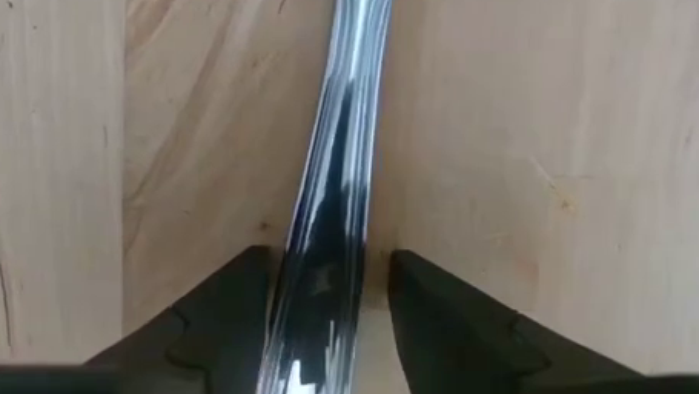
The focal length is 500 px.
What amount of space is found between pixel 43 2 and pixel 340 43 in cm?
4.3

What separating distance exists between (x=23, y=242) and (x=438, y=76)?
0.07 metres

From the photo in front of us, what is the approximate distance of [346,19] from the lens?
73 mm

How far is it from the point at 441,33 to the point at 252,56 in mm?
29

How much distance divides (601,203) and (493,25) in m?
0.03

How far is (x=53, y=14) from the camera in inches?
2.56

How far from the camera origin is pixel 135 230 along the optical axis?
0.236 feet

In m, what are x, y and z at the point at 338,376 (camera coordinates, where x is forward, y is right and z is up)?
(0.086, -0.002, -0.031)

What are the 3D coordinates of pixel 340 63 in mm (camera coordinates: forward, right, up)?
(74, -2, 20)

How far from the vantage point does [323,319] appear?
8.3 cm

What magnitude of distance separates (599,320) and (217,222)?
0.223ft

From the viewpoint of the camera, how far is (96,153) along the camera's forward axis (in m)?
0.07

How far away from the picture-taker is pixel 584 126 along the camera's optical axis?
0.274 ft

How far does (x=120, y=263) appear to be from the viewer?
73 millimetres

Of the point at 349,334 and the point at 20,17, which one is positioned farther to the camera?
the point at 349,334

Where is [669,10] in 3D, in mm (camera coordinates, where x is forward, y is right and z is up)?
(82, 49, 29)

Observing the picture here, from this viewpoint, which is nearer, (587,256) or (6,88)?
(6,88)

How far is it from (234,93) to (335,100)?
15 millimetres

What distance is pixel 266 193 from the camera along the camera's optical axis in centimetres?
7.4

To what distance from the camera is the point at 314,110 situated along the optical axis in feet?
0.24
